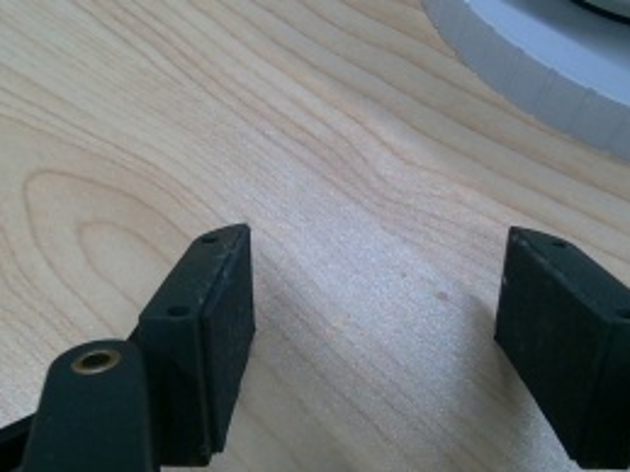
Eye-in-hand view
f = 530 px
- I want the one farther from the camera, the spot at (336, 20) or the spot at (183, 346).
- The spot at (336, 20)
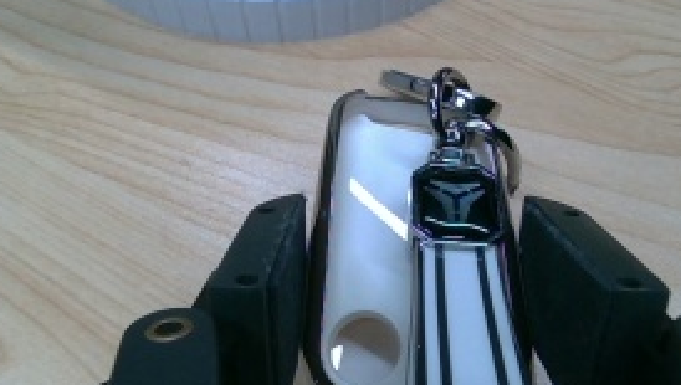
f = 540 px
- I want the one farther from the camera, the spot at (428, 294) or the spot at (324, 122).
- The spot at (324, 122)
